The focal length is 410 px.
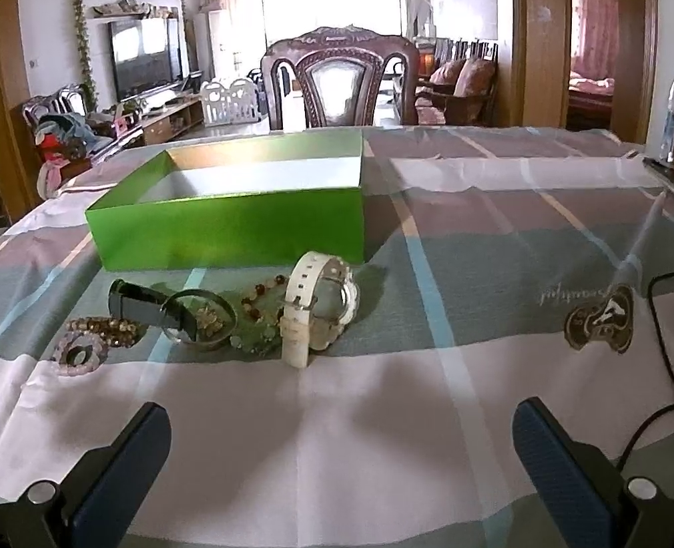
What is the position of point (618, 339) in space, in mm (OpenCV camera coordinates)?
(198, 45, 237)

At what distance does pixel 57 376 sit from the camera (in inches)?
10.27

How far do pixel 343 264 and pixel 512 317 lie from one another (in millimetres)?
136

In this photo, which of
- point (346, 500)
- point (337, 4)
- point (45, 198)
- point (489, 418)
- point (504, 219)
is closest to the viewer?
point (346, 500)

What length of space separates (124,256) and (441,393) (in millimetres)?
324

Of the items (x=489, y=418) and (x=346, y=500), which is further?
(x=489, y=418)

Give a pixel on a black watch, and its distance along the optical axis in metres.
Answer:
[140,302], 0.300 metres

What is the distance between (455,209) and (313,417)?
312mm

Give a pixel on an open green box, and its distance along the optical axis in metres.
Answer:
(230, 223), 0.350 metres

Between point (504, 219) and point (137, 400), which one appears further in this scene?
point (504, 219)

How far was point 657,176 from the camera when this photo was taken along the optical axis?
52.8 centimetres

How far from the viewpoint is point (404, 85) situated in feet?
3.427

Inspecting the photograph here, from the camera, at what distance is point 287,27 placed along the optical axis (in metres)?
5.124

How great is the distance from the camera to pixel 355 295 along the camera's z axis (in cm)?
28.4

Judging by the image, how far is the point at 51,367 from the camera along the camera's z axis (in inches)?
10.58

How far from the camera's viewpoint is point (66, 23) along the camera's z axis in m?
2.655

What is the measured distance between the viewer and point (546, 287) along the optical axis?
1.048 feet

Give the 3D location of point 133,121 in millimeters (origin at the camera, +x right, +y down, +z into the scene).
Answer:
(-1971, -1488, 3435)

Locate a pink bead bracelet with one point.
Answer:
[80, 352]

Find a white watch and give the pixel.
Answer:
(315, 307)

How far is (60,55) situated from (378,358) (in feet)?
13.416

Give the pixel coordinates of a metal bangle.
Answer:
[201, 317]
